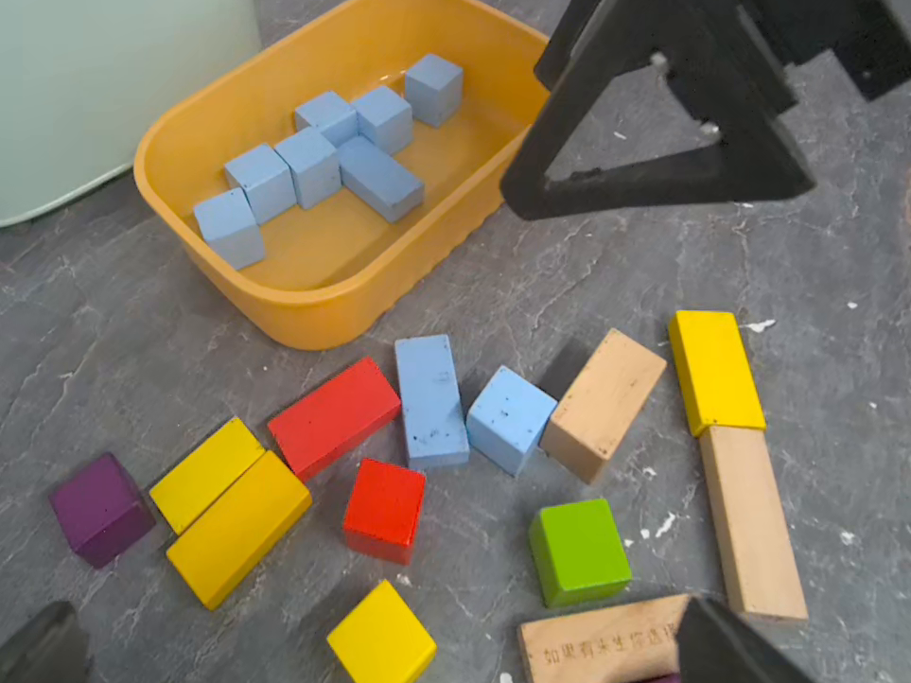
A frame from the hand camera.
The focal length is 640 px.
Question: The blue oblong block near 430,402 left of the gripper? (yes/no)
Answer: No.

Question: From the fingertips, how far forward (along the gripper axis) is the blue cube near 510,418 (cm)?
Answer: Approximately 16.2 cm.

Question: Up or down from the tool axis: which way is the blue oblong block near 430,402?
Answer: Down.

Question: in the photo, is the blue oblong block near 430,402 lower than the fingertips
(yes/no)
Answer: No.

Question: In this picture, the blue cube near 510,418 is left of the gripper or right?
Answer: Right.

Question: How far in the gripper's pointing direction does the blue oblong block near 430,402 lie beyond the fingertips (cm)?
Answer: Approximately 18.2 cm.

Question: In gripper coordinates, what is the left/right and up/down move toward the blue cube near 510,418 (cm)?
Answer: Right by 5.8 cm / down by 10.4 cm.

